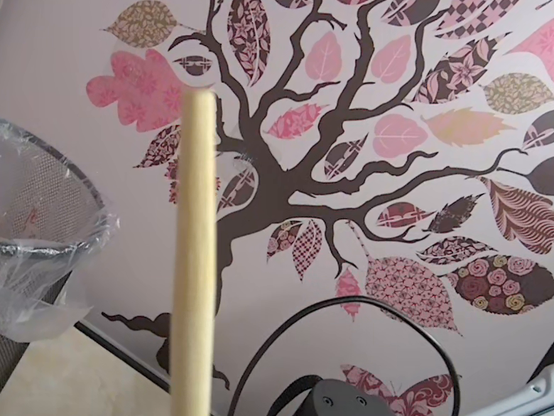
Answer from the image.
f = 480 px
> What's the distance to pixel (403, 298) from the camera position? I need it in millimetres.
774 mm
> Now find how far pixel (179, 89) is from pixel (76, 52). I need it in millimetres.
166 mm
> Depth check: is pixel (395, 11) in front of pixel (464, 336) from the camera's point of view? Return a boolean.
True
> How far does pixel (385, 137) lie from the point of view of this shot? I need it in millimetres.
716 mm
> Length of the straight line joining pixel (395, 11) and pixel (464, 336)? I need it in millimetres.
450 mm
